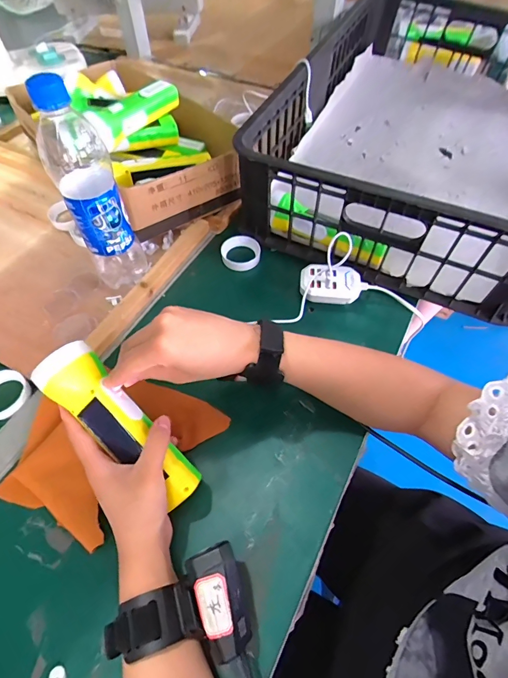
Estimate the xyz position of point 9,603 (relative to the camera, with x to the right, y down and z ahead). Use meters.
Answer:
(-0.206, 0.223, 0.309)

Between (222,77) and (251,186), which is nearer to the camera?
(251,186)

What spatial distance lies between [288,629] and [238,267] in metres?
0.401

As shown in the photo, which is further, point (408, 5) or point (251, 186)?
point (408, 5)

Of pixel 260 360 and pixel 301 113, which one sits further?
pixel 301 113

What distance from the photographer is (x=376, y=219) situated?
16.62 inches

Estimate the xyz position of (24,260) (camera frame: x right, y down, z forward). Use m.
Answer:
(-0.330, -0.112, 0.524)

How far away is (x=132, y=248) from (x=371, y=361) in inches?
12.75

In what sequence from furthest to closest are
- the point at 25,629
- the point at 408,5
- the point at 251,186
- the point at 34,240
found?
1. the point at 408,5
2. the point at 34,240
3. the point at 251,186
4. the point at 25,629

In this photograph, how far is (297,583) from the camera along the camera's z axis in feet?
1.048

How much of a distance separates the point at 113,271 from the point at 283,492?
34.7 centimetres

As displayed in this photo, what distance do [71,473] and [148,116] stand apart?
49.3 cm

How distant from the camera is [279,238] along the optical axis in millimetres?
520

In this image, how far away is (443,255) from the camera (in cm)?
43.1

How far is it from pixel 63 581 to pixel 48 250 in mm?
422

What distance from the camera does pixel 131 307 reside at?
451 millimetres

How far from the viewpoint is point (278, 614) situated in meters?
0.305

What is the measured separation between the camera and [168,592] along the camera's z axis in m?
0.275

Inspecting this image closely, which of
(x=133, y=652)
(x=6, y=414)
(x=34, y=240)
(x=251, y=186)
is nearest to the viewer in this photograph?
(x=133, y=652)

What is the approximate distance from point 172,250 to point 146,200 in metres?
0.082

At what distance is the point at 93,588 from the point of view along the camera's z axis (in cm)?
30.9

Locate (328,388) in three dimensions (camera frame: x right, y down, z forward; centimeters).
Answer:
(7.0, 4.7, 34.2)

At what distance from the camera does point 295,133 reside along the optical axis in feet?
1.937
